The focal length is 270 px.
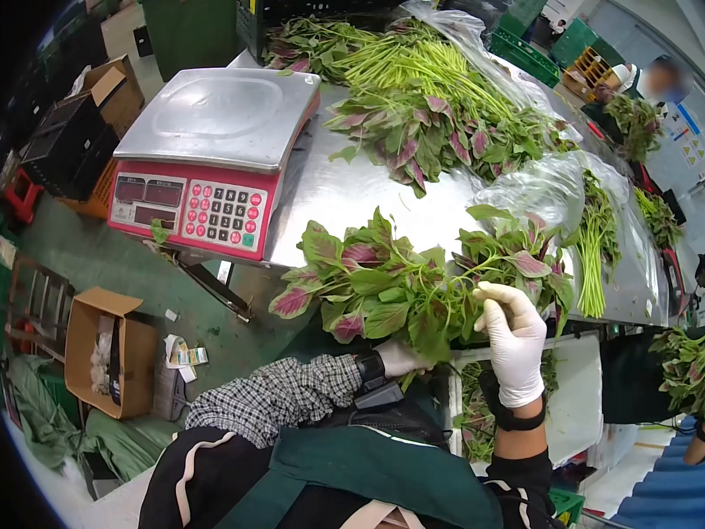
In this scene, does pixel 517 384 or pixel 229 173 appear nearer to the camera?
pixel 517 384

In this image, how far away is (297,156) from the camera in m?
0.44

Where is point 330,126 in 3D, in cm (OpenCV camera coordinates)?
(-4.8, -26.0, 46.2)

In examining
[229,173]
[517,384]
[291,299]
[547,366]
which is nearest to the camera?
[517,384]

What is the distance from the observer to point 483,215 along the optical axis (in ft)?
1.10

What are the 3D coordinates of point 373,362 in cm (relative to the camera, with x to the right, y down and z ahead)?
(2.7, 13.5, 35.7)

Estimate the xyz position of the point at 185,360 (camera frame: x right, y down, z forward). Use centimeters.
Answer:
(-77.6, 42.8, 100.8)

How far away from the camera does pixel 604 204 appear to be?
43.8 cm

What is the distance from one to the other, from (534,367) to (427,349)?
13.2 cm

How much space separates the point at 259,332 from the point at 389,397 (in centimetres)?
92.1

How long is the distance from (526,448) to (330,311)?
31.4 cm

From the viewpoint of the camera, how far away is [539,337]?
210 mm

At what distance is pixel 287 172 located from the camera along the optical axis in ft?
1.39

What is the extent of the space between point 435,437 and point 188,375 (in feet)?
3.71

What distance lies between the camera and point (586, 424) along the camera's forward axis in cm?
56.2

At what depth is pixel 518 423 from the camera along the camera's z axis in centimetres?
22.5

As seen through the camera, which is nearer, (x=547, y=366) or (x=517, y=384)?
(x=517, y=384)

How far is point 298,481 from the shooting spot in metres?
0.16

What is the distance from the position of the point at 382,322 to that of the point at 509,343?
142 mm

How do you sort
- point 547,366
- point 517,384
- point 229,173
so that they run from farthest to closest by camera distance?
point 547,366, point 229,173, point 517,384

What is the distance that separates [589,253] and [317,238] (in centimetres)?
60.4

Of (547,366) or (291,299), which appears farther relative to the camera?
(547,366)

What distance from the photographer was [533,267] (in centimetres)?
27.0
